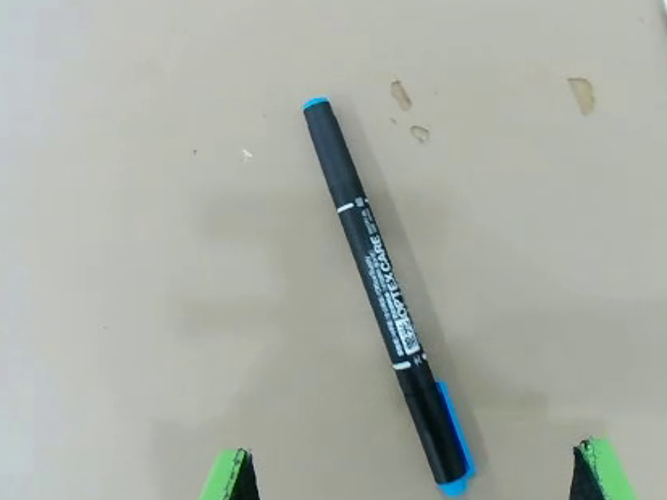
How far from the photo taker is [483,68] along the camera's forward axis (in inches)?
7.06

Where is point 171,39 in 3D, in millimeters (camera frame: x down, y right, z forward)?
(-77, -59, 199)

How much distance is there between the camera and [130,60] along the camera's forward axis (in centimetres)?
20.2

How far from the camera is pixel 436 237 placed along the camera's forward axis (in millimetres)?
183

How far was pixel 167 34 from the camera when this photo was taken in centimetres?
19.9

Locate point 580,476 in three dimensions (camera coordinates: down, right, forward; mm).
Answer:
(53, 58, 122)

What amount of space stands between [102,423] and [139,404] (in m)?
0.020

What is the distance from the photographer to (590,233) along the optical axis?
0.568 ft

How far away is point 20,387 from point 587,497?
0.691ft

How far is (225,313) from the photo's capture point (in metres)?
0.195

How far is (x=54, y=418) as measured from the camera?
210mm

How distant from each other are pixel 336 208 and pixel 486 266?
5.0 centimetres

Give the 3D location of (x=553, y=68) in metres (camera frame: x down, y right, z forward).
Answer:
(-0.060, 0.070, 0.175)

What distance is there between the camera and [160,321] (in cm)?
20.0

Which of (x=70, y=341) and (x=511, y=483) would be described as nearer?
(x=511, y=483)

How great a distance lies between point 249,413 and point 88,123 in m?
0.122

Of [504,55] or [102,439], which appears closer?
[504,55]

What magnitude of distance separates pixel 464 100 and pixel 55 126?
0.152m

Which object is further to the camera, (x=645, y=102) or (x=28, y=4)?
(x=28, y=4)

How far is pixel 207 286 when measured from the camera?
196mm

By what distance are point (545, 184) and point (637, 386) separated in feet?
0.240
